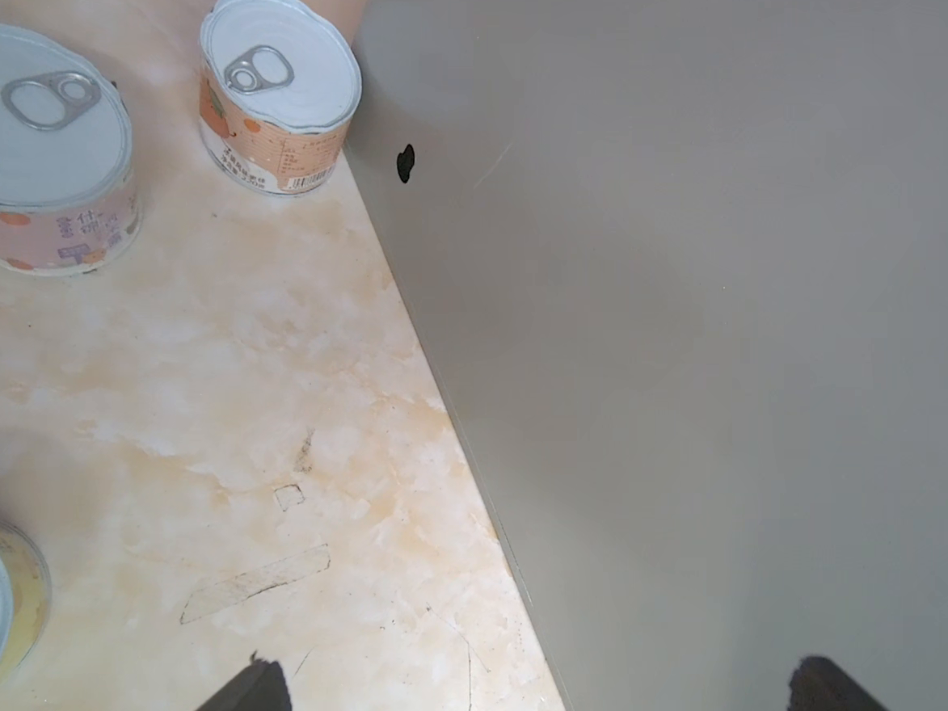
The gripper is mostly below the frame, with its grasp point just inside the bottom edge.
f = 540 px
lateral correction for the pink can at (10, 143) ... Left
the pink can at (10, 143) offset from the jaw tips along pointing direction ... 166mm
gap fingertips the orange can at (280, 92) ... 287mm
Vertical fingertip aim correction toward the pink can at (10, 143) (wrist cam) ... Up
